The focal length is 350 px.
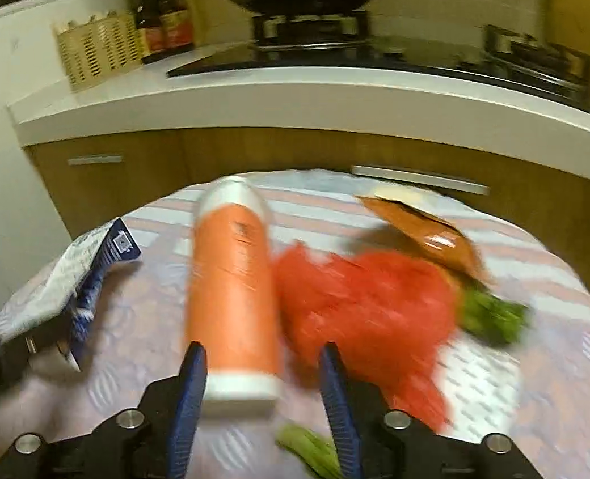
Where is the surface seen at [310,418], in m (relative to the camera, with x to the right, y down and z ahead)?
(0.010, 0.099, 0.177)

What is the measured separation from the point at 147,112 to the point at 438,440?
1.448ft

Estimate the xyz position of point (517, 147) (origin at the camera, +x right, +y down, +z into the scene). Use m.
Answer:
(0.212, -0.091, 0.275)

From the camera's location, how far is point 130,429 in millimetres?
65

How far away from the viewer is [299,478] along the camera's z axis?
15.0 centimetres

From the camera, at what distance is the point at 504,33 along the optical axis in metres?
0.439

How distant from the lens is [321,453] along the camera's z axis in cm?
14.8

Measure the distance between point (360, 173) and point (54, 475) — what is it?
1.164ft

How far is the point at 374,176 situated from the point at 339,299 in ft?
0.707

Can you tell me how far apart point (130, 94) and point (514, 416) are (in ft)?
1.673

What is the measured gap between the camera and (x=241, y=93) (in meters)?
0.340

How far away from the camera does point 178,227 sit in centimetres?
31.7

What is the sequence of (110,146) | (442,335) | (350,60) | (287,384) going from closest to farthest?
1. (442,335)
2. (287,384)
3. (350,60)
4. (110,146)

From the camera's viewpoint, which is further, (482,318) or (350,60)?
(350,60)

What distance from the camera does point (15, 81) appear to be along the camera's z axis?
458mm

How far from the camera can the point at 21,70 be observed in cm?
46.4

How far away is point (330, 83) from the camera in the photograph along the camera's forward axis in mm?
306

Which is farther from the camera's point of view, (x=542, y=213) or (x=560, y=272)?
(x=542, y=213)

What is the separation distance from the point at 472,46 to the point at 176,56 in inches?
28.19

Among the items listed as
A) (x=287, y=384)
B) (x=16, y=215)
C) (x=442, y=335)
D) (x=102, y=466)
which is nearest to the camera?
(x=102, y=466)

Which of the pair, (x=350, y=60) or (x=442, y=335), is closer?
(x=442, y=335)

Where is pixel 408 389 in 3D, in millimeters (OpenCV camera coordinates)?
(56, 71, 152)
